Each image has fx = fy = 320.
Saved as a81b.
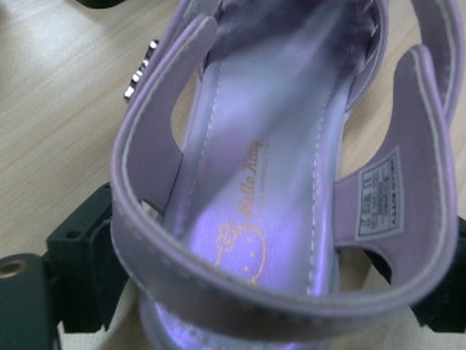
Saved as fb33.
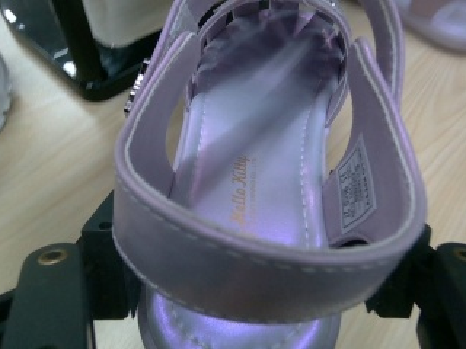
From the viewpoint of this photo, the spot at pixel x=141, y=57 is 21.4 centimeters away.
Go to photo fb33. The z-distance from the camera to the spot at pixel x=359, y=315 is 13.8 centimeters.
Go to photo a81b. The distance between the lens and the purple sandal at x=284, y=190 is 9.0 centimeters.
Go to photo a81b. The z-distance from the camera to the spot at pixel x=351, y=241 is 7.9 centimeters.
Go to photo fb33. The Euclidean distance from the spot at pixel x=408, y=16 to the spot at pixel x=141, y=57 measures 22.5 centimeters.
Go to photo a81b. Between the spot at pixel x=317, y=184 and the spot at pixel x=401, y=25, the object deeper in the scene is the spot at pixel x=401, y=25.
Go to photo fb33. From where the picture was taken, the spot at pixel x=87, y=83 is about 19.4 centimeters away.
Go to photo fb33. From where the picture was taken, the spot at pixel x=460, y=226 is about 16.9 centimeters away.
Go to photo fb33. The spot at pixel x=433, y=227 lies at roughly 16.7 centimeters from the camera.
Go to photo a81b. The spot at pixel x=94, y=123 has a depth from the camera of 12.7 centimeters.
